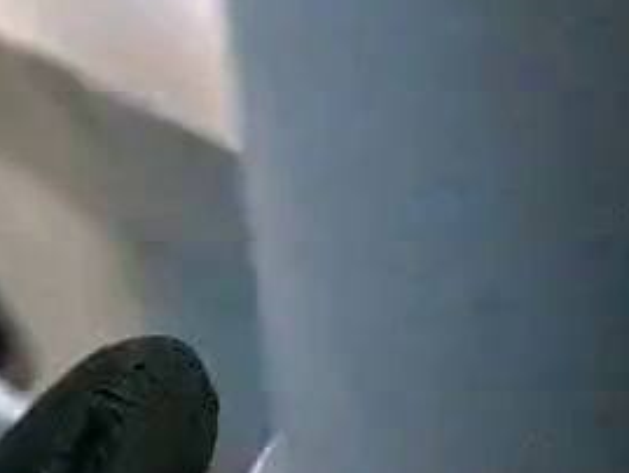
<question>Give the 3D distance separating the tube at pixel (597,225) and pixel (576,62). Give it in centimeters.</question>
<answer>Around 0.8 centimeters, point to point.</answer>
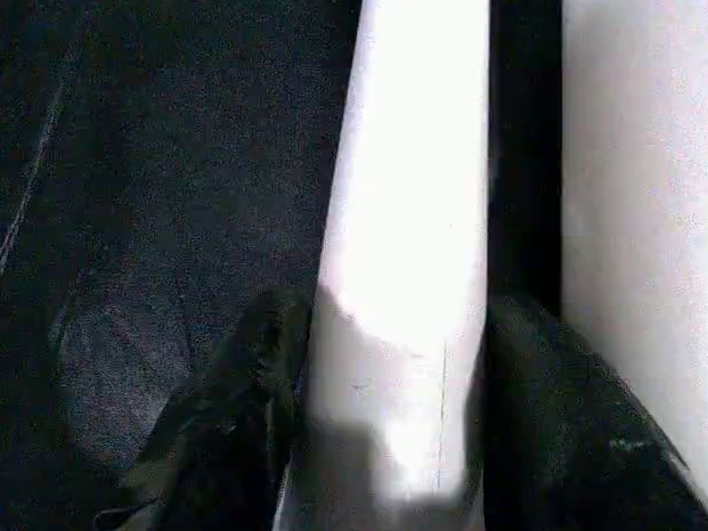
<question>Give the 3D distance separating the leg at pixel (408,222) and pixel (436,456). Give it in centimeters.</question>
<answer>Around 4.6 centimeters, point to point.</answer>
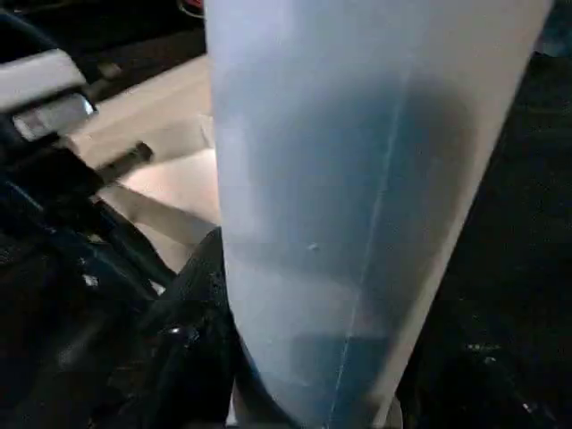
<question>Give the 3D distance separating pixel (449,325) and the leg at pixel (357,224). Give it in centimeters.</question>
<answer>Around 3.3 centimeters, point to point.</answer>
